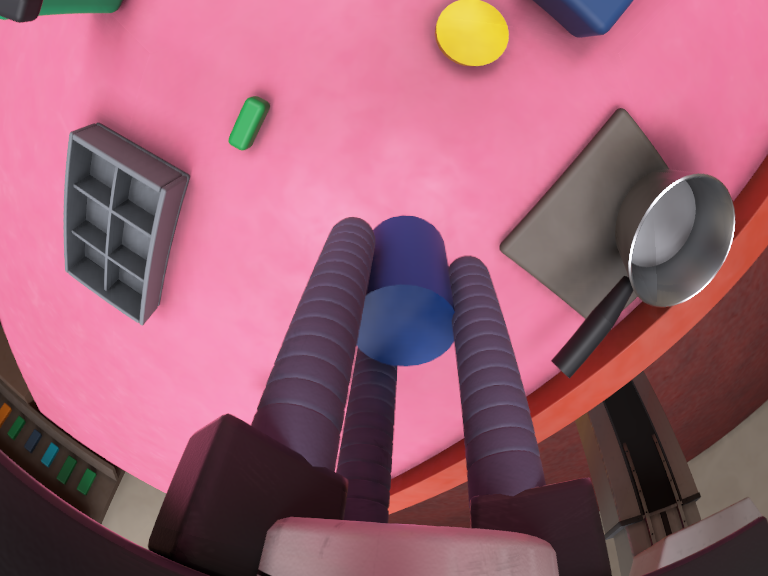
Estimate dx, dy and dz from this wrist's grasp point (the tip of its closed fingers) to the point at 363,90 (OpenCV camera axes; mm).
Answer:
(-21, -135, 79)

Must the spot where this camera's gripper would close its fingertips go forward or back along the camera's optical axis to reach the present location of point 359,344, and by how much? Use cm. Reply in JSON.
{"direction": "back", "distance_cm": 2.2}

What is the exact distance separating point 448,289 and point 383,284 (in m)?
0.023

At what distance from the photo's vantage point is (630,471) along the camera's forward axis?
625 mm

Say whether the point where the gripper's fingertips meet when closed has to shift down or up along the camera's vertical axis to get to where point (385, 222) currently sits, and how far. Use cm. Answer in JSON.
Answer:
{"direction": "up", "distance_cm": 2.2}

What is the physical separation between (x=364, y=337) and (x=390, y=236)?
4.0cm

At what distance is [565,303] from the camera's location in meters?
0.310

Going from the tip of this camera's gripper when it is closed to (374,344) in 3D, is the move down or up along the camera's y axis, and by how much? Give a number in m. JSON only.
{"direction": "down", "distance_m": 0.025}

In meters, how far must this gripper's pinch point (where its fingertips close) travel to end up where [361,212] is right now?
0.147

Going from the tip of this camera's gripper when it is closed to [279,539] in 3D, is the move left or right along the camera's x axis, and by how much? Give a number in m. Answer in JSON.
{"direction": "left", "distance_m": 0.020}

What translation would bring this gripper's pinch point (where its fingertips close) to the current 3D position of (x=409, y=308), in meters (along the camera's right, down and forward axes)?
(0.001, 0.012, -0.033)

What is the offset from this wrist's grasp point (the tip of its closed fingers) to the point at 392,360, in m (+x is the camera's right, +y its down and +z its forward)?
(-0.004, 0.031, -0.019)

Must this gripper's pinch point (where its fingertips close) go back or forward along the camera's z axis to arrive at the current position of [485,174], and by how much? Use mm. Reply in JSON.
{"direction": "forward", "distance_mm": 107}

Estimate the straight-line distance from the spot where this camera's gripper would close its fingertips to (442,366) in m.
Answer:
0.253

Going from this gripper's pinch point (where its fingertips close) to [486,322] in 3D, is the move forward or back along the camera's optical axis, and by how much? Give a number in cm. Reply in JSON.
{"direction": "back", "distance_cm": 4.6}

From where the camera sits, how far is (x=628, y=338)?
0.970 ft

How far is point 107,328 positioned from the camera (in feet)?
1.295

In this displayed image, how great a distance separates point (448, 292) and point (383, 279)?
0.022 m

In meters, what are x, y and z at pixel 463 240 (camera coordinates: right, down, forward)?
(0.066, -0.040, 0.282)

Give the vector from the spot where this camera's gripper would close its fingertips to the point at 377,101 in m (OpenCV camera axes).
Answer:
(-0.011, -0.128, 0.083)
